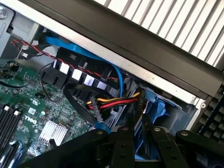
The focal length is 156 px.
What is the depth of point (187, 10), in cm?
32.9
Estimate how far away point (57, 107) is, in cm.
31.8
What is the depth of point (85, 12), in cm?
15.3
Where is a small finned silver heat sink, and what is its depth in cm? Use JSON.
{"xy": [54, 130], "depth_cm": 31.2}
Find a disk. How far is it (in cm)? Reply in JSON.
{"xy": [159, 109], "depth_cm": 19.7}
